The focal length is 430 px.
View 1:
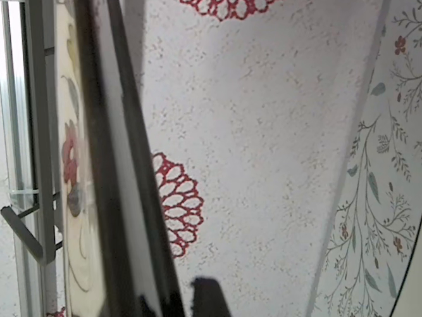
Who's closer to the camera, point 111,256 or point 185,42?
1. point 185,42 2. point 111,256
2
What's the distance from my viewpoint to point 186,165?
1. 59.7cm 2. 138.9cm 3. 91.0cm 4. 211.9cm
1
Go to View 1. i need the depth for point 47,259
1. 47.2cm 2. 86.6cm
1
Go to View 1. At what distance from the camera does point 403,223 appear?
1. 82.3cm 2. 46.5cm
2
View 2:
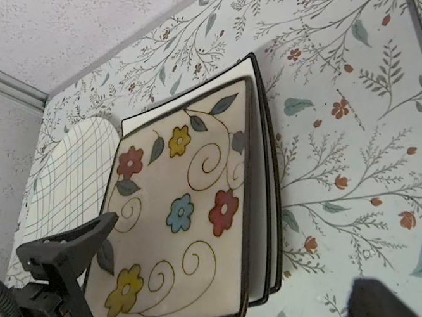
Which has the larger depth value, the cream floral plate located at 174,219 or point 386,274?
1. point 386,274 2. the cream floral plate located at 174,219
2
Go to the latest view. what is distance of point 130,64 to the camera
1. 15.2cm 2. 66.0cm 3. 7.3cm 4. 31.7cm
2
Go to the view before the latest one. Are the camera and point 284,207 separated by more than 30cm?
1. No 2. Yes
2
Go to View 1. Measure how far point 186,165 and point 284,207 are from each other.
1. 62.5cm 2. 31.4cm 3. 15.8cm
3
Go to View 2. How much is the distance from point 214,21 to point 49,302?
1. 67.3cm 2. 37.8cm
2
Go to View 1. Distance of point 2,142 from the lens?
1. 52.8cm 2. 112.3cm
1
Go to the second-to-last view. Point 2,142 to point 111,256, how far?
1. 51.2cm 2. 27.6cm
1
